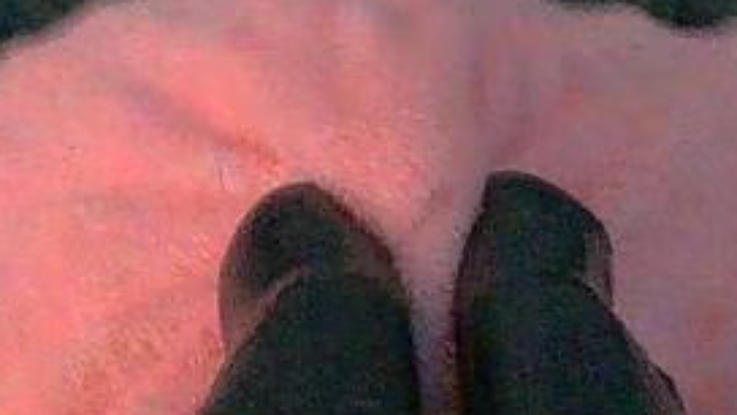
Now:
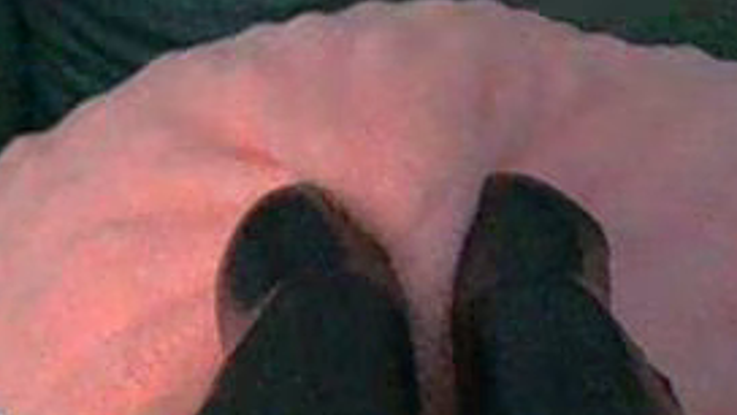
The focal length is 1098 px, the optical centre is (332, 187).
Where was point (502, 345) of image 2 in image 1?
on the gripper
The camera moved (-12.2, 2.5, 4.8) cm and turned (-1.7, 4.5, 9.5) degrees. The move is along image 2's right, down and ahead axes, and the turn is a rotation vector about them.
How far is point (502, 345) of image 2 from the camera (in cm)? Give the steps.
Match in image 1: it moves with the camera, so can't triangulate
Depth by eye ≈ 7.2 cm
